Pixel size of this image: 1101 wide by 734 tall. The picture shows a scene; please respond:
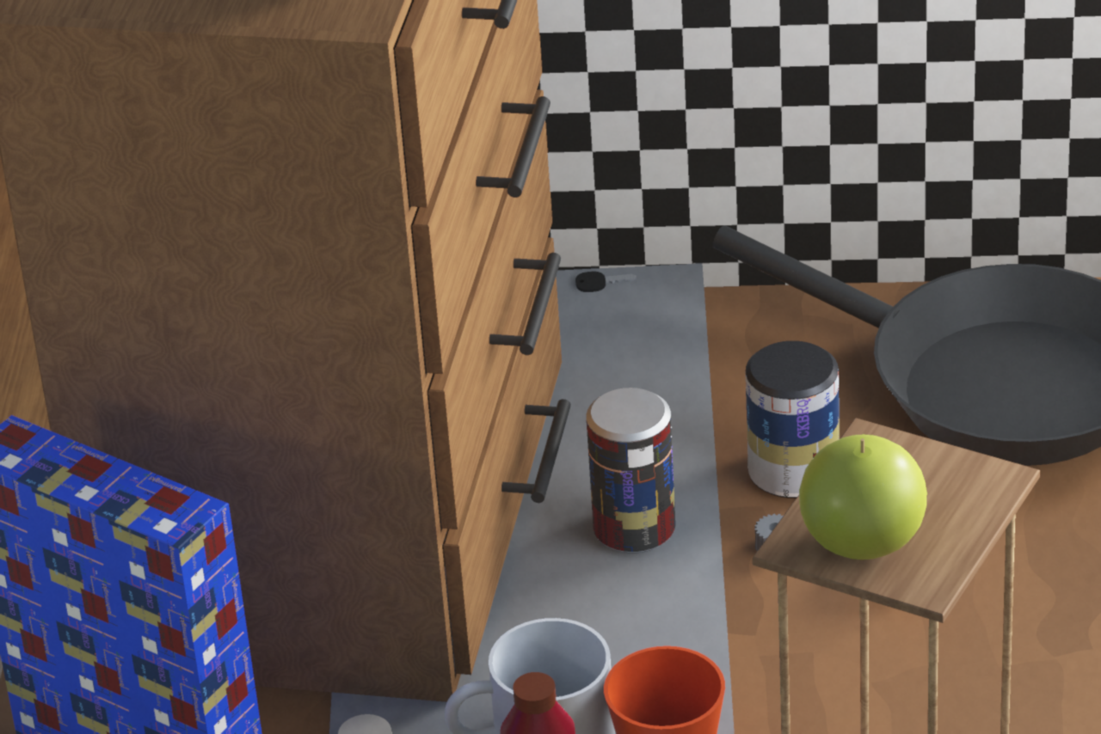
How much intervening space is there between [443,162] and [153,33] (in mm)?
248

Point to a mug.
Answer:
[550, 655]

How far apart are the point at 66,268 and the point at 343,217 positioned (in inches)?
8.48

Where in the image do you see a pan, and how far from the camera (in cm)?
(977, 351), 305.9 cm

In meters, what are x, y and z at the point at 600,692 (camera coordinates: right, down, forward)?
(0.037, 0.238, 2.655)

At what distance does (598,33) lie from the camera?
10.632ft

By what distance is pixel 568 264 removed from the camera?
3399 millimetres

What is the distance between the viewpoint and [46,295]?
2.58m

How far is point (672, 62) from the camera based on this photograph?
325.7 cm

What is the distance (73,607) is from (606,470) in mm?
478

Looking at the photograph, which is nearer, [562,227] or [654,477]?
[654,477]

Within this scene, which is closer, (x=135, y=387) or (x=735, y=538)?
(x=135, y=387)

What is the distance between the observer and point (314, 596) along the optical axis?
8.910 feet

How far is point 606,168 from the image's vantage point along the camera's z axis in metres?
3.33

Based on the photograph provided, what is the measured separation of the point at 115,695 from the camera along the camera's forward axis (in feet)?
8.50

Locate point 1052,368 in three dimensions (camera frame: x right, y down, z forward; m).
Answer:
(0.420, 0.001, 3.035)

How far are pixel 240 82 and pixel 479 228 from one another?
0.991 ft

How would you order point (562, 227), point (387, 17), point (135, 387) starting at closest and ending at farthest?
point (387, 17), point (135, 387), point (562, 227)

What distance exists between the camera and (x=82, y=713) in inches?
103.51
